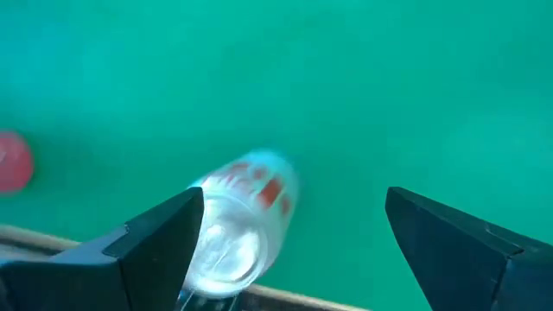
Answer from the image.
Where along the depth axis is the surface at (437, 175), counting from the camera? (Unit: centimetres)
Maybe 23 centimetres.
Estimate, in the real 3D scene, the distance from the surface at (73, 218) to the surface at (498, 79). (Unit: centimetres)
It comes to 44 centimetres.
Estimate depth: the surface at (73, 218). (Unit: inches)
I'd estimate 13 inches.
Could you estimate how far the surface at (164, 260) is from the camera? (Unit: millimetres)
The surface at (164, 260) sits about 76 millimetres away.
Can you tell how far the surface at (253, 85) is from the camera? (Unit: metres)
I'd estimate 0.25 metres.
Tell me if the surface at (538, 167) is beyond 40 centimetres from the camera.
Nope.
